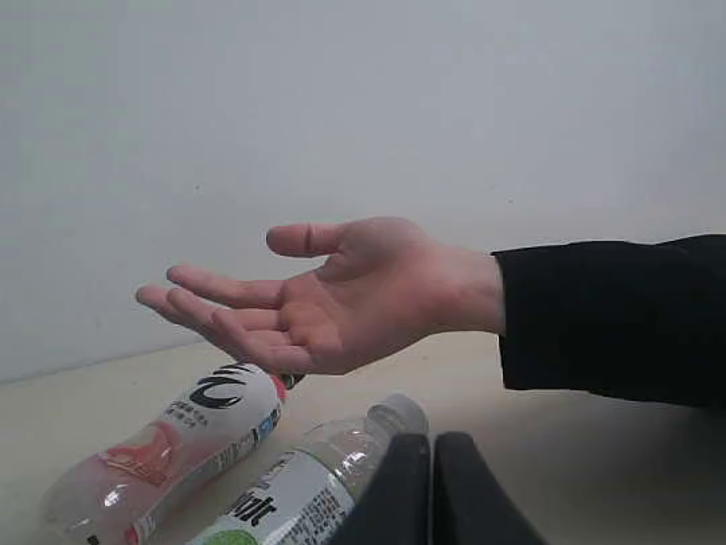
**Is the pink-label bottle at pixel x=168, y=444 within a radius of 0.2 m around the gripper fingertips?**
No.

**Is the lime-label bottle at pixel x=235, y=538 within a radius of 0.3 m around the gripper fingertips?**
Yes.

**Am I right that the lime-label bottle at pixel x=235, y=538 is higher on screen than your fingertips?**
No.

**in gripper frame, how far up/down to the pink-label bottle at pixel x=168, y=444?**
0.178 m down.

